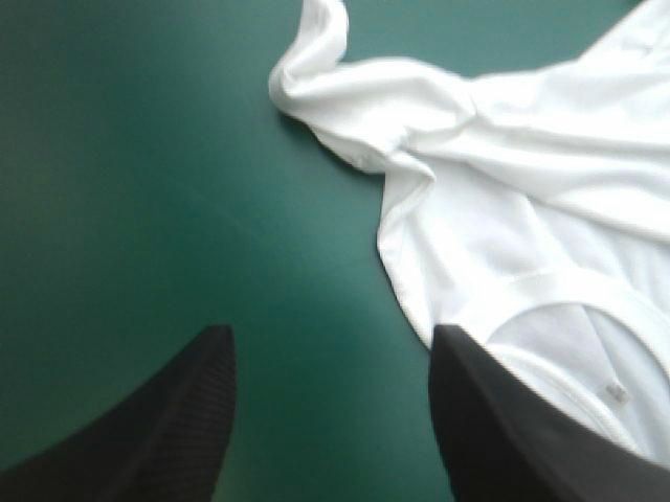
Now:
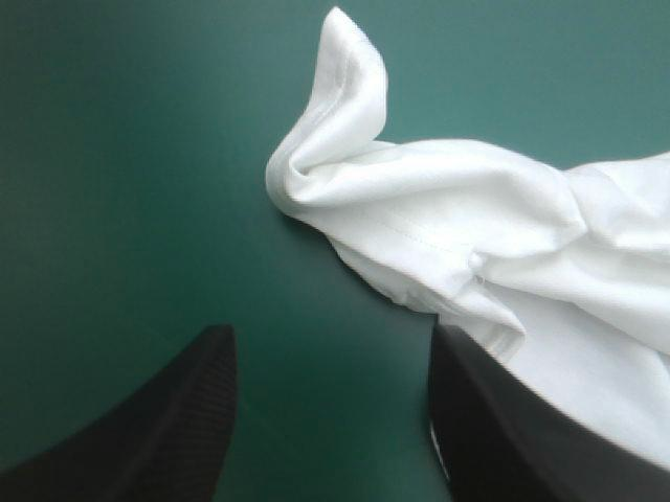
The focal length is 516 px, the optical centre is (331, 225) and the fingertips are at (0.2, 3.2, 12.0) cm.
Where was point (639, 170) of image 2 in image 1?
[513, 78]
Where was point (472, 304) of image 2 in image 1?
[401, 160]
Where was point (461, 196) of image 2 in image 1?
[396, 93]
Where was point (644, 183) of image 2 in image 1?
[515, 85]
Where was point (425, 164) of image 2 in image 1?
[371, 72]
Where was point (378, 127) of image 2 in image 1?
[341, 50]
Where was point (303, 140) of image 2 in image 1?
[292, 57]
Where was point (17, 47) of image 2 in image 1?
out of view
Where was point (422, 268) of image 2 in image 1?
[369, 137]
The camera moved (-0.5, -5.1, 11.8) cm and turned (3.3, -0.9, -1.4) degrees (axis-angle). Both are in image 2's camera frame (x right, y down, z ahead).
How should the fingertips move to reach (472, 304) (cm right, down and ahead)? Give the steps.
In image 1: (401, 160)
Lens distortion: small
Corrected for the turn = (401, 160) rotated by (-3.3, 0.9, 1.4) degrees = (410, 192)
Parallax in y = 192 − 304 = -112 px
Pixels from centre = 192 − 225 = -33 px
Depth = (focal length × move down − pixels from centre × move ahead) / parallax = (516 × (-5.1) − (-33) × 11.8) / (-112) = (-2631.6 − (-389.4)) / (-112) = -2242.2 / (-112) = 20.0 cm
Right of the camera = (x − centre x) × depth / focal length = (472 − 331) × 20.0 / 516 = 5.5 cm
Down from the camera = (y − centre y) × depth / focal length = (304 − 225) × 20.0 / 516 = 3.1 cm
Offset = (right, down, depth) − fingertips = (5.5, 3.1, 20.0) − (0.2, 3.2, 12.0) = (5.3, -0.1, 8.0) cm
Is that point where the fingertips would close? no
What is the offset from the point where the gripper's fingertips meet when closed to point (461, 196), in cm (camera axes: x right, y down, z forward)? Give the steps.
In image 1: (396, 93)
Lens distortion: small
Corrected for the turn = (396, 93) rotated by (-3.3, 0.9, 1.4) degrees = (406, 126)
Parallax in y = 126 − 196 = -70 px
Pixels from centre = 126 − 225 = -99 px
Depth = (focal length × move down − pixels from centre × move ahead) / parallax = (516 × (-5.1) − (-99) × 11.8) / (-70) = (-2631.6 − (-1168.2)) / (-70) = -1463.4 / (-70) = 20.9 cm
Right of the camera = (x − centre x) × depth / focal length = (461 − 331) × 20.9 / 516 = 5.3 cm
Down from the camera = (y − centre y) × depth / focal length = (196 − 225) × 20.9 / 516 = -1.2 cm
Offset = (right, down, depth) − fingertips = (5.3, -1.2, 20.9) − (0.2, 3.2, 12.0) = (5.1, -4.4, 8.9) cm
Is that point where the fingertips would close? no
